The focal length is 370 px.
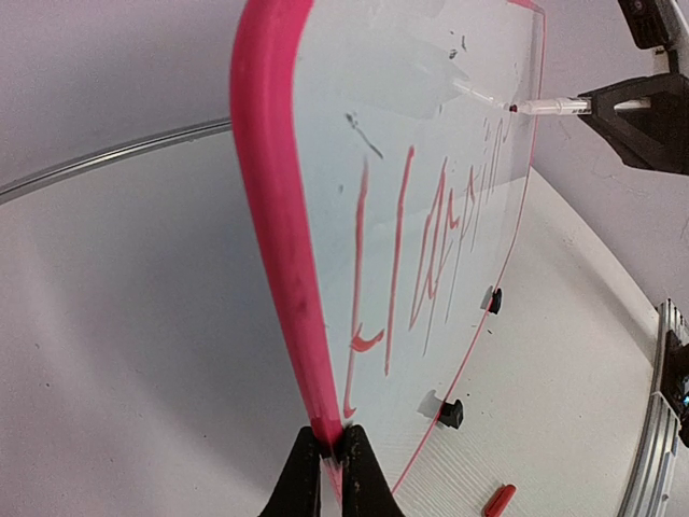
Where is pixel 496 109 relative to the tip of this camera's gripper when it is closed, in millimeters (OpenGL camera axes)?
(67, 111, -41)

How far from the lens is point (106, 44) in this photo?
29.4cm

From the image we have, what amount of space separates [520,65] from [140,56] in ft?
1.261

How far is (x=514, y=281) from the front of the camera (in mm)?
454

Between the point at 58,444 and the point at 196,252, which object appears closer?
the point at 58,444

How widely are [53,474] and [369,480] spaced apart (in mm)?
264

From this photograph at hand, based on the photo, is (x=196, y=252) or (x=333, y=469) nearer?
(x=333, y=469)

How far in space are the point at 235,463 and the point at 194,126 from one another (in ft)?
1.356

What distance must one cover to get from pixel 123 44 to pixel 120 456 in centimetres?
39.4

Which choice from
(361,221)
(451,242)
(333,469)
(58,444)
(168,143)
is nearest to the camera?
(361,221)

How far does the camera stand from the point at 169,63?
1.216 feet

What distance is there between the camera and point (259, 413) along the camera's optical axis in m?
0.264

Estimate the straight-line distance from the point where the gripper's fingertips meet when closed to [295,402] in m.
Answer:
0.201

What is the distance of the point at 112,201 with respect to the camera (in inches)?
13.23

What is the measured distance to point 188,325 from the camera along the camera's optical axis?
0.290 metres

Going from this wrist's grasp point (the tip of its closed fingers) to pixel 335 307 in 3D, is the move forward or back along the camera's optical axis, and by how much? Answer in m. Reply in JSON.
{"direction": "back", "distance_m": 0.032}

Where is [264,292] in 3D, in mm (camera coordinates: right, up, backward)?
(-66, -38, -333)

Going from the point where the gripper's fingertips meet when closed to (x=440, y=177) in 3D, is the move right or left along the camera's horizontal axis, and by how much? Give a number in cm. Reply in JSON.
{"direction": "right", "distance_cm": 2.7}

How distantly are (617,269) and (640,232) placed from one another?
0.357ft

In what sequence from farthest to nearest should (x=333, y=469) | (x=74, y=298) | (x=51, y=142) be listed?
(x=51, y=142), (x=74, y=298), (x=333, y=469)

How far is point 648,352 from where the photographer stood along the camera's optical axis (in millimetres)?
477

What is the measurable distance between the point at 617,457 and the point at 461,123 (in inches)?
19.88

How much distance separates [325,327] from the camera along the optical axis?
0.061 metres

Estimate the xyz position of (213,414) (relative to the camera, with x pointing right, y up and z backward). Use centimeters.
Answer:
(-9.3, -12.4, -25.2)

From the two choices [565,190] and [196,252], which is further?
[565,190]

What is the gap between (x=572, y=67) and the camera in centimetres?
58.1

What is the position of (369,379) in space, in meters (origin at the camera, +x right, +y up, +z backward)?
(0.009, -0.033, -0.091)
